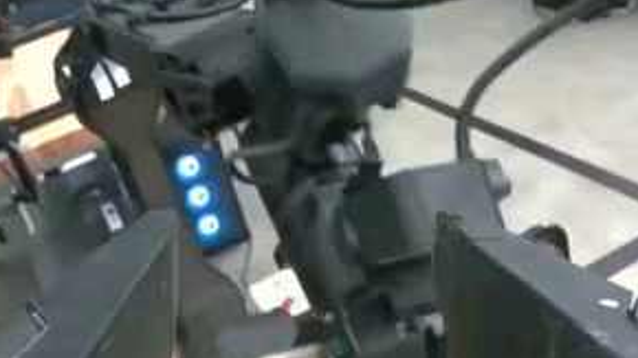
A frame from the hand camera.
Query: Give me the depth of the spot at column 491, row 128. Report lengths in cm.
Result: ~290.3 cm
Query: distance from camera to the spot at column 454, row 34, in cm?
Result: ~378.5 cm
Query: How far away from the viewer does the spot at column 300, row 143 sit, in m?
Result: ~0.327 m
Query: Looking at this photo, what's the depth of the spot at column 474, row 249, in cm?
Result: ~10.0 cm
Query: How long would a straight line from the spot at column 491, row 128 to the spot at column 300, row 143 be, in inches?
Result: ~105.2 in
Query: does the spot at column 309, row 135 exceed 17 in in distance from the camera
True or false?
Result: false
